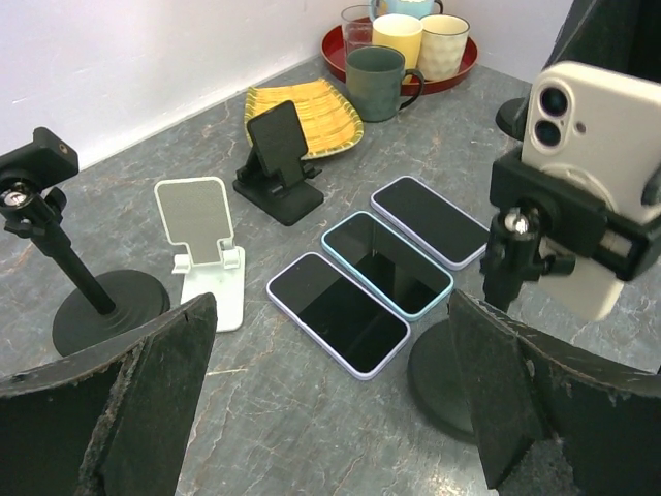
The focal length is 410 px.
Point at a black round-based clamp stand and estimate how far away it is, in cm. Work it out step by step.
Pixel: (435, 379)
Edges: (424, 333), (446, 433)
Size in the image = sqrt((446 - 424)^2 + (433 - 333)^2) = 102 px
Real size: about 8.6 cm
Depth = focal length * real size / size in the image = 410 * 8.6 / 102 = 34.6 cm
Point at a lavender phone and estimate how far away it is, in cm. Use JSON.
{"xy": [362, 333], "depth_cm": 39.8}
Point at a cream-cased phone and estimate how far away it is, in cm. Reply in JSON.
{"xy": [593, 128], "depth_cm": 18.7}
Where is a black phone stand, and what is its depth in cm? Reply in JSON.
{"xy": [111, 304], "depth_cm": 40.1}
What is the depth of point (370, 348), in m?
0.388
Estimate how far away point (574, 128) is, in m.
0.196
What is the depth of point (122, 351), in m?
0.090
